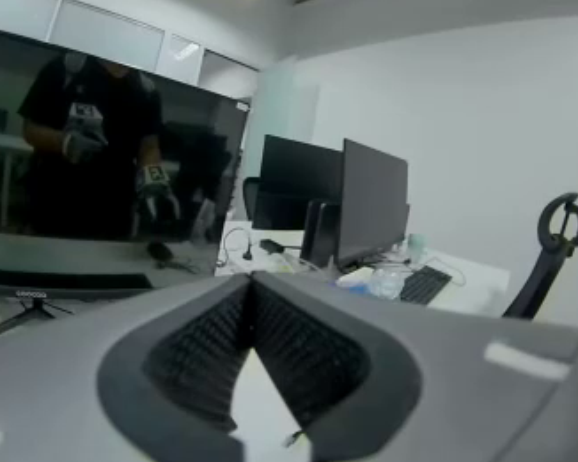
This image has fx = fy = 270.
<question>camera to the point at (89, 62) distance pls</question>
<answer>I'd say 0.8 feet.</answer>
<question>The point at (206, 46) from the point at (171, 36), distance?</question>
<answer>Around 1.5 feet, point to point.</answer>
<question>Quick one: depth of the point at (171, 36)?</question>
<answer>That's 7.0 feet.</answer>
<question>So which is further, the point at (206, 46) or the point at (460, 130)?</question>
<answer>That's the point at (206, 46).</answer>
